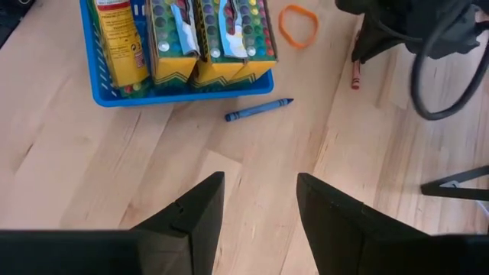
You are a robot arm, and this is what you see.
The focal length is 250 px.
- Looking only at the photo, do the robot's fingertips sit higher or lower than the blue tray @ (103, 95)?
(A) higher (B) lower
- (B)
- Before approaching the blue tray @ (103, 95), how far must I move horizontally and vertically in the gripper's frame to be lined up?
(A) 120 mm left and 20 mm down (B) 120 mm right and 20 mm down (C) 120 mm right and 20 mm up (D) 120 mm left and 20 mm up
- (D)
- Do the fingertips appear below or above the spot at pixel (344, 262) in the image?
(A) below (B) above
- (B)
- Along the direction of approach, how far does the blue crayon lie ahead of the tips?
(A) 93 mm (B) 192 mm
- (B)
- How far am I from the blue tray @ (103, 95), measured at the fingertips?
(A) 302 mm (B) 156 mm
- (B)
